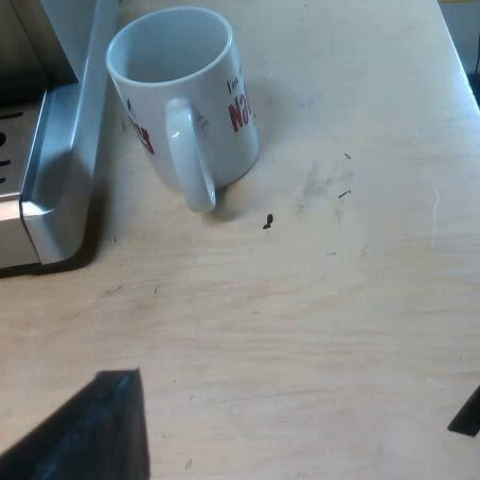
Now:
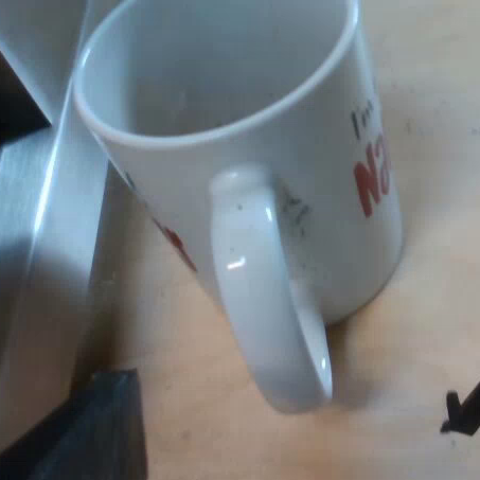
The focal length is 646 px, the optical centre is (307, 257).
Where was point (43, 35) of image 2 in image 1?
[76, 35]
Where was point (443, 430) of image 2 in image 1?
[264, 228]
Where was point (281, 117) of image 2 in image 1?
[196, 78]
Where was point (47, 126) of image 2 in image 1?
[76, 82]
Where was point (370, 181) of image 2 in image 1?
[237, 115]
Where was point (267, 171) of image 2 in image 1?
[189, 100]
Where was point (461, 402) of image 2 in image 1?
[273, 217]
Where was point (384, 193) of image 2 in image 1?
[244, 123]
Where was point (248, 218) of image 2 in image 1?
[181, 117]
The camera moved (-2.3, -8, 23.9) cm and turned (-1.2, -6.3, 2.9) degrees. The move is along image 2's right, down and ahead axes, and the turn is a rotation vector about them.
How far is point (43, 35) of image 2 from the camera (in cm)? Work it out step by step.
Same point in image 1: (76, 35)
Lens distortion: small
With the camera's turn undone = (76, 35) rotated by (1.2, 6.3, -2.9) degrees = (141, 37)
Parallax in x = 141 − 43 = 98 px
Pixels from centre = 141 − 307 = -166 px
Depth = (focal length × move right − pixels from centre × move ahead) ÷ parallax = (646 × (-2.3) − (-166) × 23.9) ÷ 98 = (-1485.8 − (-3967.4)) ÷ 98 = 2481.6 ÷ 98 = 25.3 cm
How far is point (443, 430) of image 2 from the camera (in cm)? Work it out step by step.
Same point in image 1: (264, 228)
Lens distortion: small
With the camera's turn undone = (264, 228) rotated by (1.2, 6.3, -2.9) degrees = (333, 215)
Parallax in y = 215 − 430 = -215 px
Pixels from centre = 215 − 257 = -42 px
Depth = (focal length × move down − pixels from centre × move ahead) ÷ parallax = (646 × (-8) − (-42) × 23.9) ÷ (-215) = (-5168 − (-1003.8)) ÷ (-215) = -4164.2 ÷ (-215) = 19.4 cm
